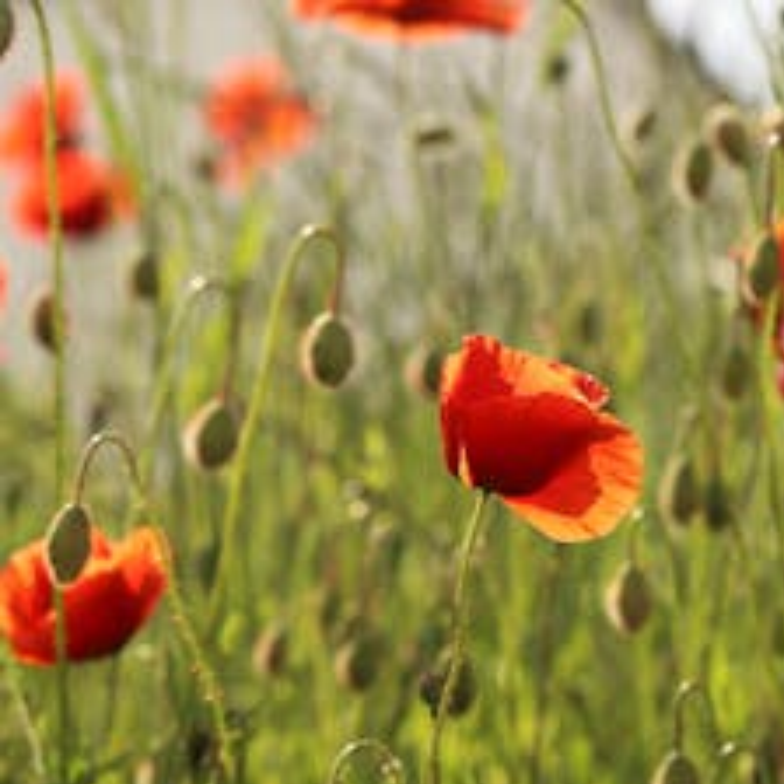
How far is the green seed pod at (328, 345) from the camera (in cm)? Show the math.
Endpoints: (328, 311), (328, 389)
Real span ≈ 2.1 cm
Apparent span = 389 - 311 = 78 px
Focal length ≈ 5860 px
Distance = focal length * real span / apparent span = 5860 * 2.1 / 78 = 157.8 cm
